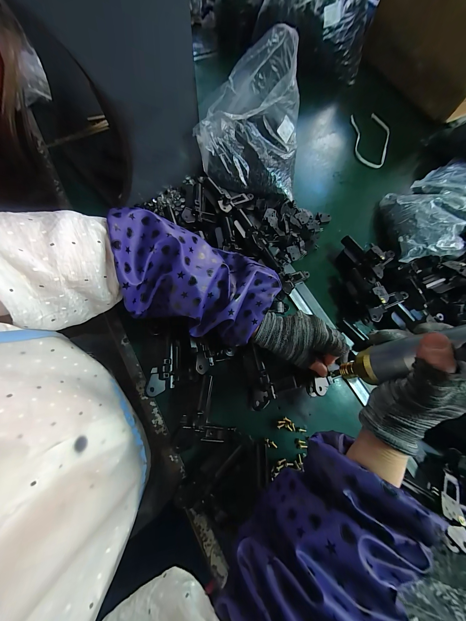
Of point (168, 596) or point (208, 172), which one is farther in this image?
point (208, 172)

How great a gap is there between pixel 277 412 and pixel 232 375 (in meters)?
0.086

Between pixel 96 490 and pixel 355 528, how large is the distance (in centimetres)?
19.7

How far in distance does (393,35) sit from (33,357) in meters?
0.997

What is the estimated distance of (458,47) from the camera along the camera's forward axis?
48.9 centimetres

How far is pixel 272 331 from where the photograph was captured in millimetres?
279

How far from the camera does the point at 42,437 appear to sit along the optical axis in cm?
17.5

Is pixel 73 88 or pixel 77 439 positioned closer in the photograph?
pixel 77 439

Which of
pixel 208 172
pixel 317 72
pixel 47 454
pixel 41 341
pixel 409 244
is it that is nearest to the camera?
pixel 47 454

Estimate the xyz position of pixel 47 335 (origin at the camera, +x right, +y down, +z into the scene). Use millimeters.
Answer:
(-167, 23, 199)

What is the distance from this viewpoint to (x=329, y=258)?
436 mm

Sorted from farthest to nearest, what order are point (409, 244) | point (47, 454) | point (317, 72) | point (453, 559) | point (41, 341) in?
point (317, 72) → point (409, 244) → point (453, 559) → point (41, 341) → point (47, 454)

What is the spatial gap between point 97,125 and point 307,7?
1.800ft

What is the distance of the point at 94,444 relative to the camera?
0.206 meters

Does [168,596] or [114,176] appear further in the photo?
[114,176]

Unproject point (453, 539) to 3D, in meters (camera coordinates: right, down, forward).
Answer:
(0.252, 0.262, 0.253)

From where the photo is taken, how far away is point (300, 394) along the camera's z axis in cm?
34.1

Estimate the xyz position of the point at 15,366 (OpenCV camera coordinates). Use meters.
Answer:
(-0.175, 0.046, 0.178)

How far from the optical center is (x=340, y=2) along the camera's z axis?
0.507 meters

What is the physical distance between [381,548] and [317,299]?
31.1 centimetres

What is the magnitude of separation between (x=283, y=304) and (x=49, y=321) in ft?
0.934

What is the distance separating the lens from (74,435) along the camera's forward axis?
0.629 feet

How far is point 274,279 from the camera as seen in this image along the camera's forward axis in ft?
0.917
